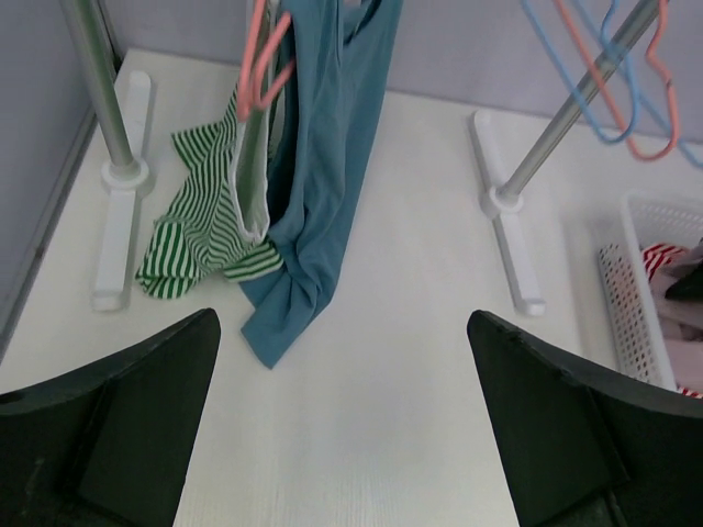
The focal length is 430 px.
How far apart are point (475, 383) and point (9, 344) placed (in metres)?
0.514

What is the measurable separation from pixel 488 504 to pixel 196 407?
428 mm

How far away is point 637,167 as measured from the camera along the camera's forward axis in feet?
2.546

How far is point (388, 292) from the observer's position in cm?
55.0

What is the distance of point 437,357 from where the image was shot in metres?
0.520

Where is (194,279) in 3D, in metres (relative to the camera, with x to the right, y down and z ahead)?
(-0.177, 0.013, 0.478)

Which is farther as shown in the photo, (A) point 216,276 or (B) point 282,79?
(A) point 216,276

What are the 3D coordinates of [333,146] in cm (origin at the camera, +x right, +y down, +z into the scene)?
(-1.7, -10.4, 36.9)

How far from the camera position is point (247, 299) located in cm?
50.8

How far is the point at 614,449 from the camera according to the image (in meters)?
0.071

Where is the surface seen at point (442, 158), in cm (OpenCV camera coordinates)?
(14.3, -17.5, 68.6)

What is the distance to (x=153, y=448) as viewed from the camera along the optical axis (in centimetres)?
10.1

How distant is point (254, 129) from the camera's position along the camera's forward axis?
283mm

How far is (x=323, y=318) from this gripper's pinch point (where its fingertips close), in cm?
37.0

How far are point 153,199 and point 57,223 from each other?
0.111 meters

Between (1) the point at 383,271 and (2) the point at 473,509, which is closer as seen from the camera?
(2) the point at 473,509

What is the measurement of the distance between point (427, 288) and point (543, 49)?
1.451 ft

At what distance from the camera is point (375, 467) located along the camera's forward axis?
446 mm

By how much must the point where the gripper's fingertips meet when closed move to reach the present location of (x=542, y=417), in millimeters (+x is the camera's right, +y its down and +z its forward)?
(45, 15, -51)

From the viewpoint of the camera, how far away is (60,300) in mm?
466

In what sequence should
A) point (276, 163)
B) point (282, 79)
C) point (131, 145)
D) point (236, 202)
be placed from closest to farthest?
point (282, 79), point (236, 202), point (276, 163), point (131, 145)

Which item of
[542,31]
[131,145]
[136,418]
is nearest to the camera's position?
[136,418]

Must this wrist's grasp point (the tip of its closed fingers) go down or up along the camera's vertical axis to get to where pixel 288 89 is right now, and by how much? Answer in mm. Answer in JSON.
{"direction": "up", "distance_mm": 130}

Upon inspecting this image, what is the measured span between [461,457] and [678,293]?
1.033 ft

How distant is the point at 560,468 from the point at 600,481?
0.015m

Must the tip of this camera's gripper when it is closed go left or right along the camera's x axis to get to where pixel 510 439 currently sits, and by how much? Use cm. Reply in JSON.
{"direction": "right", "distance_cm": 4.5}

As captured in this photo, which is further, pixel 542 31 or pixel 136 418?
pixel 542 31
